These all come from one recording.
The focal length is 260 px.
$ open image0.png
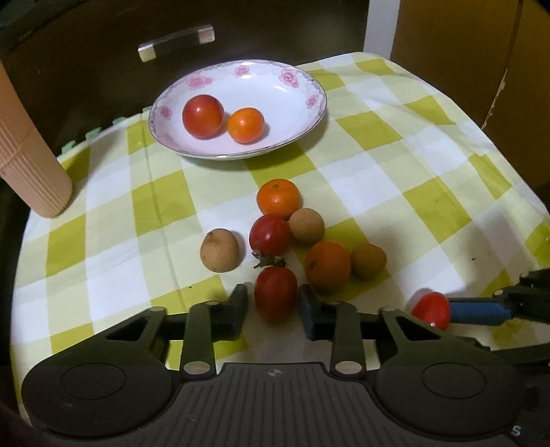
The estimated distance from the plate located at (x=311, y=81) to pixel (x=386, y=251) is 20.0 centimeters.
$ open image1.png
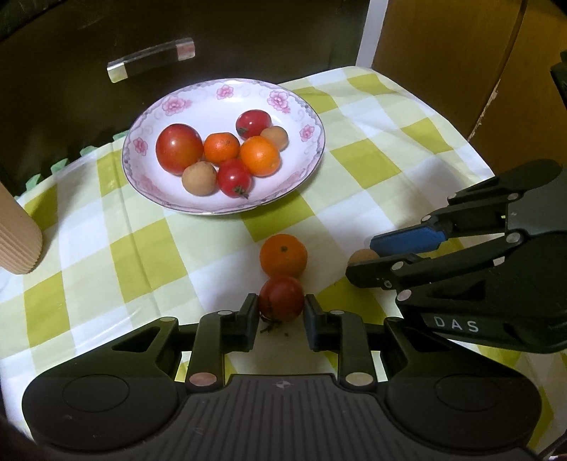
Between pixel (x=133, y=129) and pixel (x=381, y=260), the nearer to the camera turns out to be pixel (x=381, y=260).
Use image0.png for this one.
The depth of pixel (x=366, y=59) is 32.3 centimeters.
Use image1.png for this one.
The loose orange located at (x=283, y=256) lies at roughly 17.7 centimeters from the camera.
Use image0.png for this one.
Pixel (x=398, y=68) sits 32.0 centimeters from the camera.
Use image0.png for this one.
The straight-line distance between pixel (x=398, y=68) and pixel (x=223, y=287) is 41.4 centimeters.
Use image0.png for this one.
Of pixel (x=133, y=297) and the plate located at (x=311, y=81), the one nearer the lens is pixel (x=133, y=297).
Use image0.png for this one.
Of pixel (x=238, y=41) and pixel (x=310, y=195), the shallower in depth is pixel (x=310, y=195).
